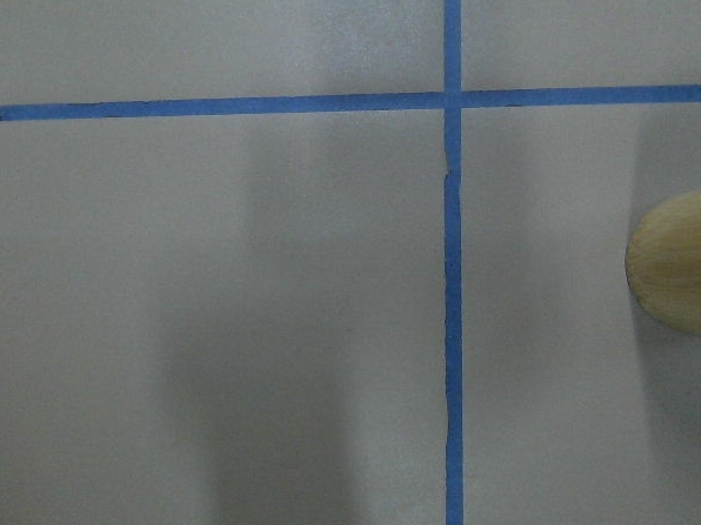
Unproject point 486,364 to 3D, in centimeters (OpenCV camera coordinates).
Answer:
(8.0, 6.1, 32.3)

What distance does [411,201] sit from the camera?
0.325 metres

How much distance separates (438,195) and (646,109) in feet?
0.424

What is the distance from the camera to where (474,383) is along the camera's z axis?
32.3 centimetres

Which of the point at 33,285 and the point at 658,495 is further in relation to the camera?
the point at 33,285

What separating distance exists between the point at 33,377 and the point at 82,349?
0.037 metres

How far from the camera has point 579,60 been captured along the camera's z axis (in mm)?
318

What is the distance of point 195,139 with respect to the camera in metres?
0.333

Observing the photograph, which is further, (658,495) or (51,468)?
(51,468)

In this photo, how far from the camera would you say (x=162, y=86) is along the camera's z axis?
0.335 m

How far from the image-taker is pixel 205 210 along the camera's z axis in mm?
333

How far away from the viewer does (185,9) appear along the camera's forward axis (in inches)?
13.13

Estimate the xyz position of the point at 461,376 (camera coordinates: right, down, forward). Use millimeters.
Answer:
(66, 68, 324)

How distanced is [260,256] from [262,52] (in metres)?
0.125

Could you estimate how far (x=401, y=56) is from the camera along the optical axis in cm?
32.5

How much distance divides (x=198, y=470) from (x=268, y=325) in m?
0.100

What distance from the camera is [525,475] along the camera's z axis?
1.055 feet

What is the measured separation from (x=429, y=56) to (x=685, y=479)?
0.289 meters

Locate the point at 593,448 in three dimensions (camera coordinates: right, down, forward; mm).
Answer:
(142, 108, 319)

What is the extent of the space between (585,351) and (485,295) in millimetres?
66

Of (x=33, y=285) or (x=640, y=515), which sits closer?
(x=640, y=515)
